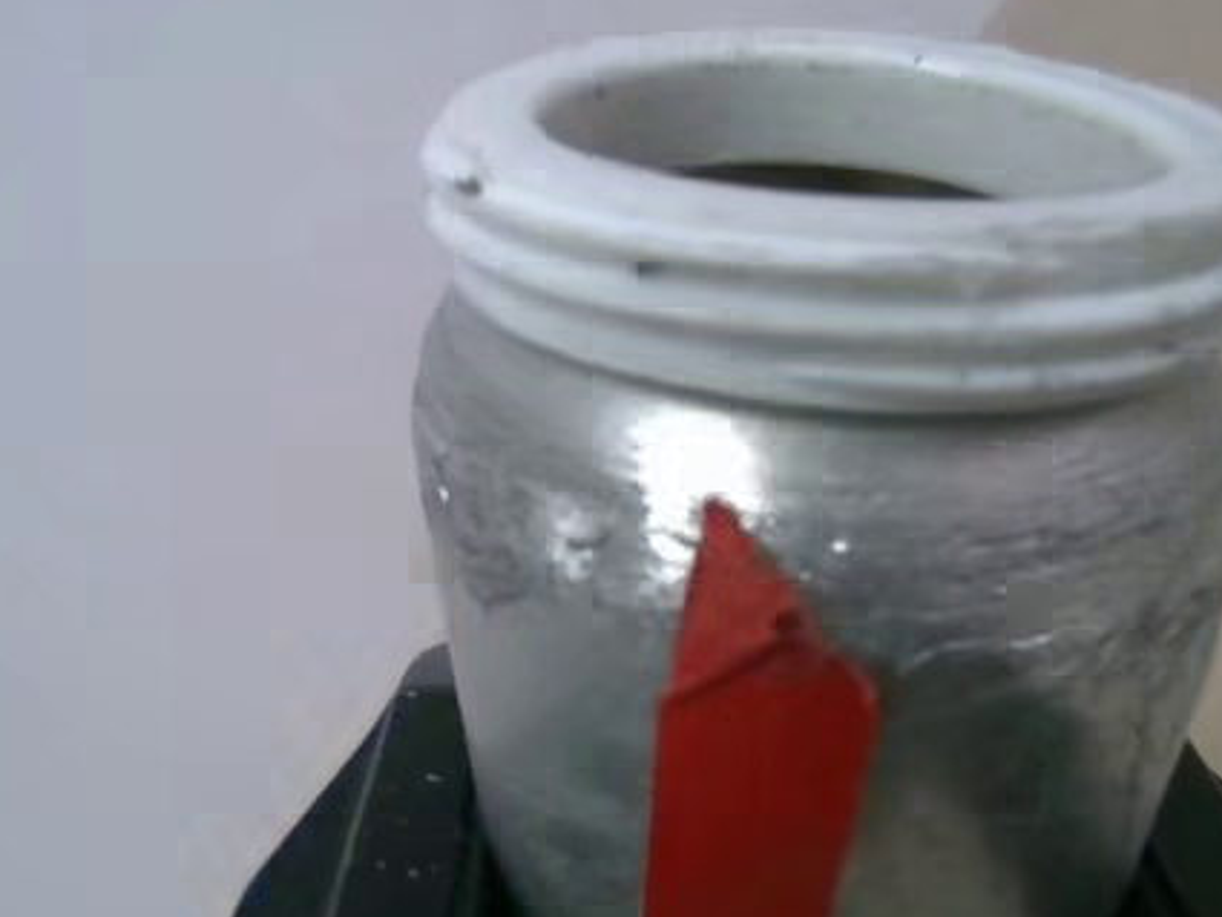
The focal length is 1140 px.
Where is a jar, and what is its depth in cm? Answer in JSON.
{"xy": [838, 613], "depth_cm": 5.4}
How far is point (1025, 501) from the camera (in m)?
0.054
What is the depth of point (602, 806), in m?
0.059
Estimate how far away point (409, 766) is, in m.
0.068
